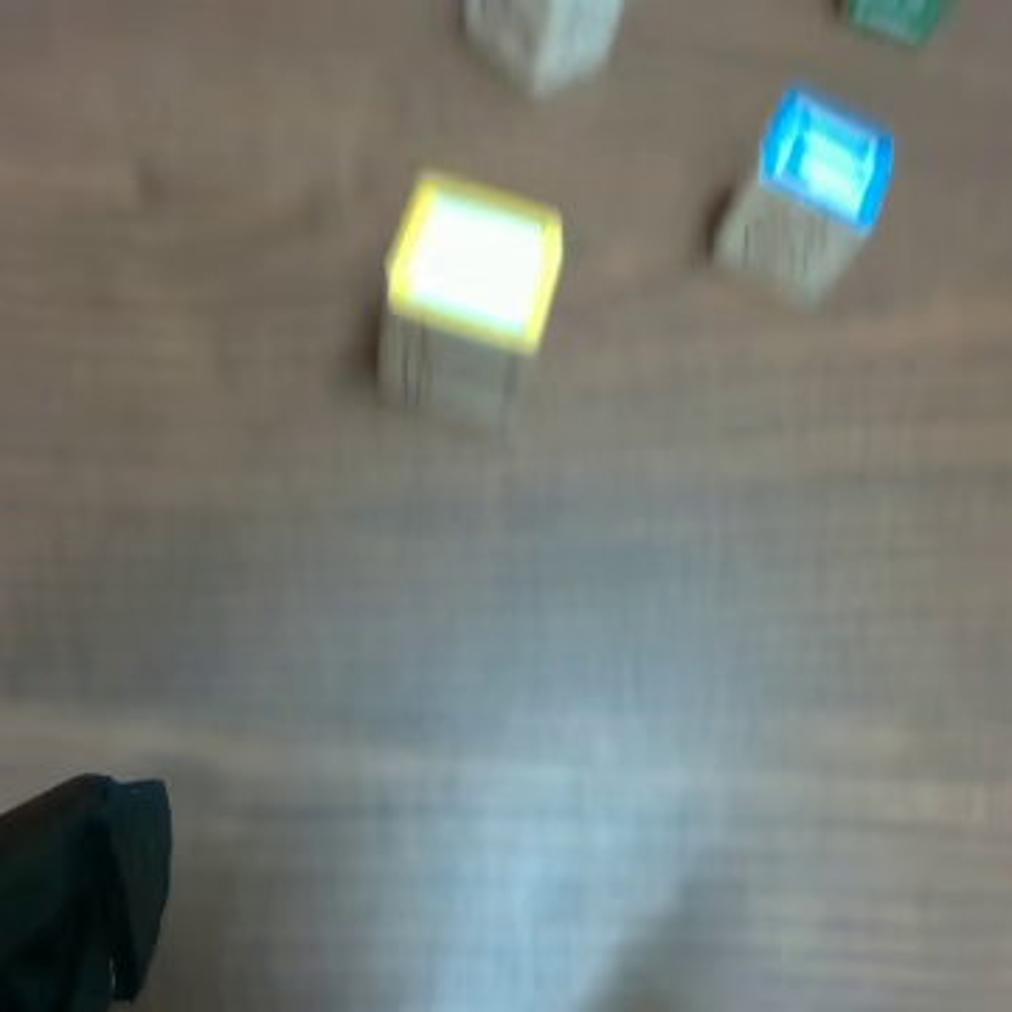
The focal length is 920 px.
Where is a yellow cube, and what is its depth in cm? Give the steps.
Pixel: (476, 251)
Endpoints: (389, 279), (547, 322)
Size in the image = √((547 − 389)² + (322 − 279)²) = 164 px
True size ≈ 3.0 cm
Depth = focal length × true size / size in the image = 920 × 3.0 / 164 = 16.8 cm
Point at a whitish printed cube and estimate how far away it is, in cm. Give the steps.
Pixel: (799, 220)
Endpoints: (768, 286), (853, 115)
Size in the image = √((853 − 768)² + (286 − 115)²) = 191 px
True size ≈ 4.5 cm
Depth = focal length × true size / size in the image = 920 × 4.5 / 191 = 21.7 cm
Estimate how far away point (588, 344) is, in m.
0.212
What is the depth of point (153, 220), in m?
0.198
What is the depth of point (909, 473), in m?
0.218
